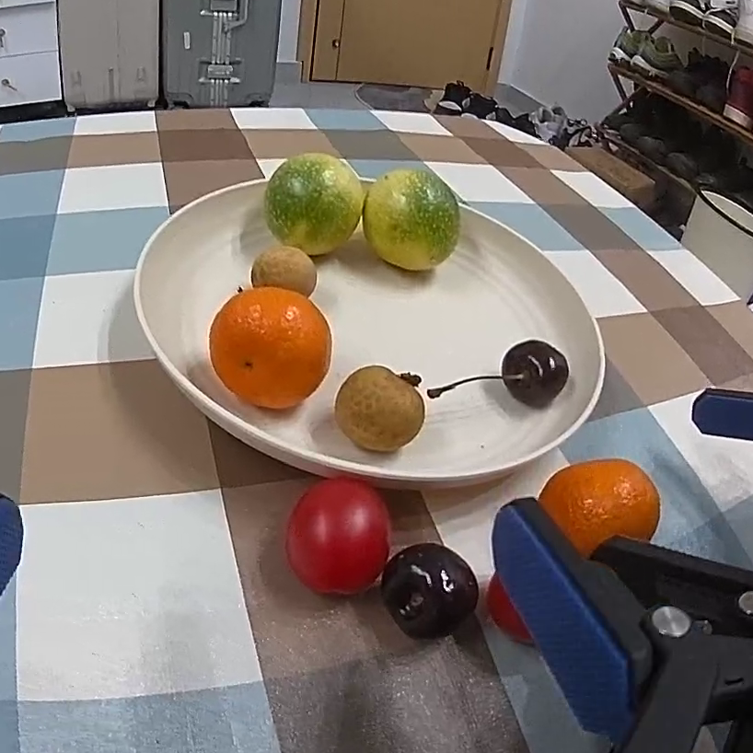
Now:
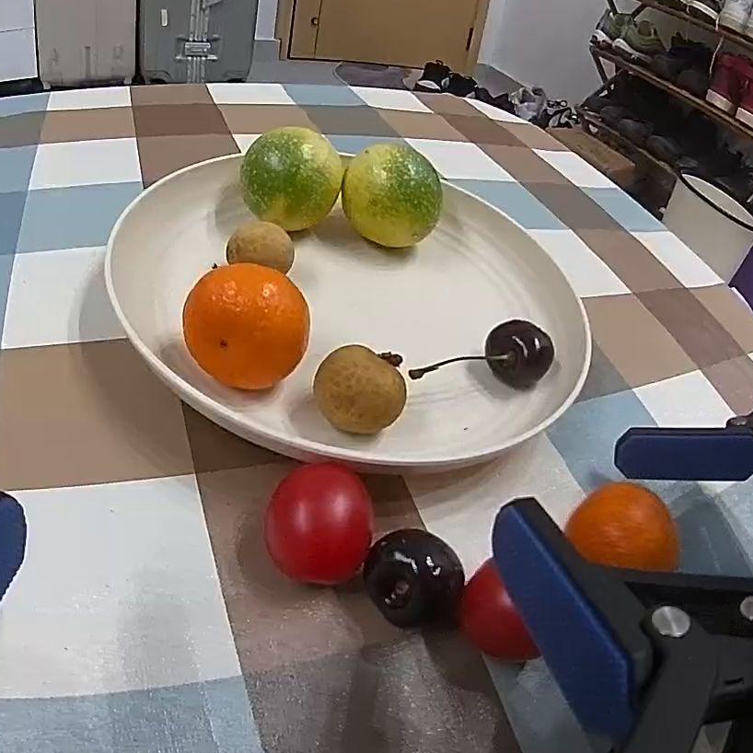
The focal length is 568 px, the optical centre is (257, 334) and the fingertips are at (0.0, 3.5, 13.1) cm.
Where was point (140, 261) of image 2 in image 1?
[168, 284]
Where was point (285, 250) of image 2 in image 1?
[308, 274]
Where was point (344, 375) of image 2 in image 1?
[364, 394]
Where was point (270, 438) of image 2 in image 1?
[292, 454]
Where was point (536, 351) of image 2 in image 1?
[551, 370]
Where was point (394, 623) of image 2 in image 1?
[409, 634]
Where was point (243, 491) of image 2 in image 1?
[265, 505]
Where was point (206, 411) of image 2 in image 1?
[231, 429]
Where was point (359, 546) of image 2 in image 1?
[377, 558]
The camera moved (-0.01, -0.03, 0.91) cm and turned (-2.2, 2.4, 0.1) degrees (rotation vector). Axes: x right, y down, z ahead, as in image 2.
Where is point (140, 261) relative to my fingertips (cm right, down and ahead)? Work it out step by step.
In image 1: (168, 284)
Lens distortion: small
Without the rotation = (168, 284) rotated by (2.2, -2.4, -0.1) degrees = (143, 262)
Shift in x = 143 - 140 = 3 px, too small to triangulate
Depth ~ 27.3 cm
Right of the camera = (x - centre x) * depth / focal length = (140 - 257) * 27.3 / 568 = -5.6 cm
Down from the camera = (y - centre y) * depth / focal length = (261 - 334) * 27.3 / 568 = -3.5 cm
From the fingertips = (right, down, depth) - fingertips = (-5.6, -3.5, 27.3) - (0.0, 3.5, 13.1) = (-5.6, -7.0, 14.2) cm
Between the fingers? no
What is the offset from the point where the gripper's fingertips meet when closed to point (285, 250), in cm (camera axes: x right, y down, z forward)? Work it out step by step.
In image 1: (308, 274)
Lens distortion: small
Without the rotation = (308, 274) rotated by (2.2, -2.4, -0.1) degrees = (284, 252)
Shift in y = 252 - 250 = 2 px, too small to triangulate
Depth ~ 27.6 cm
Right of the camera = (x - centre x) * depth / focal length = (285 - 257) * 27.6 / 568 = 1.4 cm
Down from the camera = (y - centre y) * depth / focal length = (250 - 334) * 27.6 / 568 = -4.1 cm
From the fingertips = (right, down, depth) - fingertips = (1.4, -4.1, 27.6) - (0.0, 3.5, 13.1) = (1.4, -7.6, 14.5) cm
Between the fingers? no
